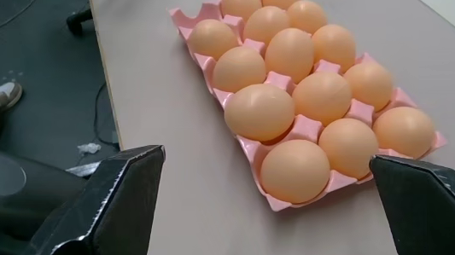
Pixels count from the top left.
the egg located at [295, 170] real width = 43 millimeters
the egg located at [295, 170] camera depth = 201 millimeters
